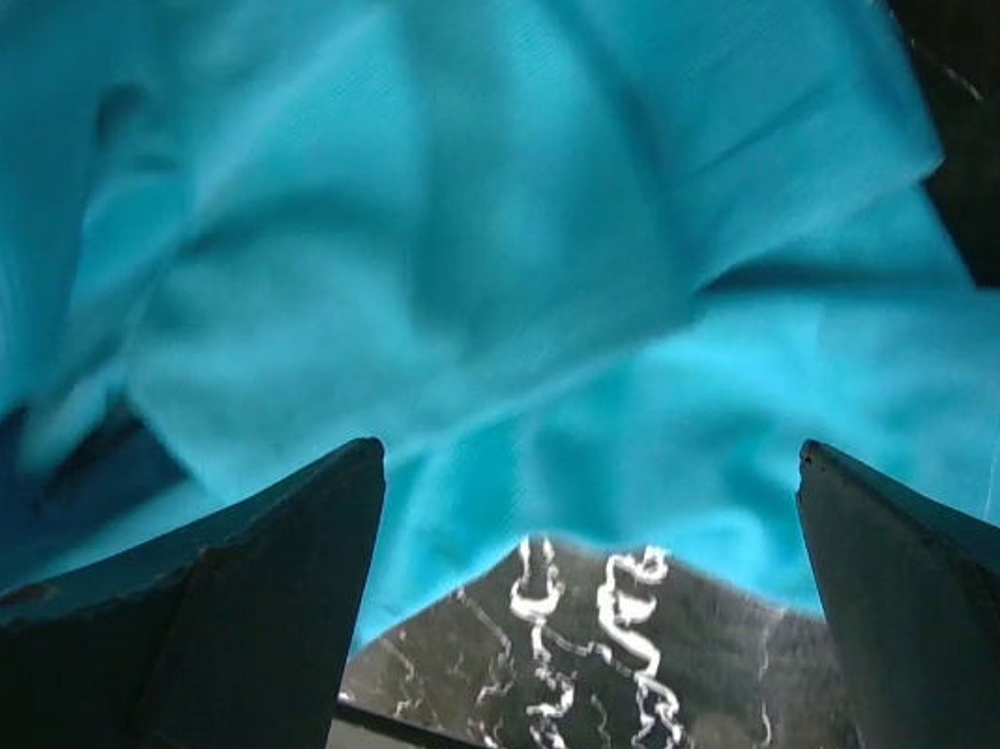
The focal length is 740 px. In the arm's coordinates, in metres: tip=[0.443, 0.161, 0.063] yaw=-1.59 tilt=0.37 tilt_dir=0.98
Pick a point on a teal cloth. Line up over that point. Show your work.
Teal cloth: at (534, 195)
Where the gripper would land: (630, 357)
Error right in the picture ≈ -0.020 m
Error up in the picture ≈ 0.041 m
Picture right, in the arm's axes = (cos(yaw), sin(yaw)) = (cos(-1.59), sin(-1.59)) = (-0.019, -1.000)
Picture up, in the arm's axes = (-sin(yaw), cos(yaw)) = (1.000, -0.019)
Move = error right · picture right + error up · picture up = -0.020 · (-0.019, -1.000) + 0.041 · (1.000, -0.019) = (0.041, 0.019) m
Target = tip + move = (0.443, 0.161) + (0.041, 0.019) = (0.484, 0.180) m
Distance to move = √(0.041² + 0.019²) = 0.045 m
Already lined up (within 0.02 m)? 0.045 ≥ 0.02, so no
